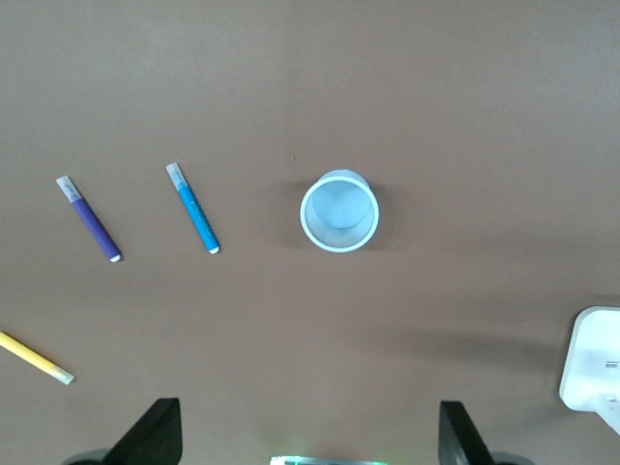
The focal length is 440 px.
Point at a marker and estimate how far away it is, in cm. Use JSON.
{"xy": [70, 191], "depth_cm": 59.8}
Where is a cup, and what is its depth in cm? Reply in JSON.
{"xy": [340, 210], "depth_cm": 59.7}
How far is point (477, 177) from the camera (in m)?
0.583
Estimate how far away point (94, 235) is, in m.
0.609
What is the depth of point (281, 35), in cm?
54.0
